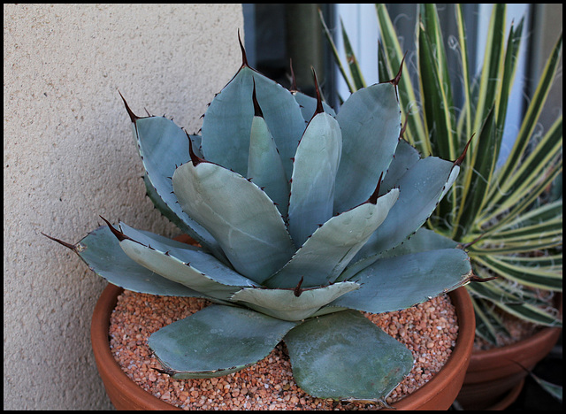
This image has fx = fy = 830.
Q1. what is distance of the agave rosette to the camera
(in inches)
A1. 26.4 in

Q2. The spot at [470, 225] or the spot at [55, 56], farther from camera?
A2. the spot at [470, 225]

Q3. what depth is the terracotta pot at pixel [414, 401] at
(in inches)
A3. 25.3 in

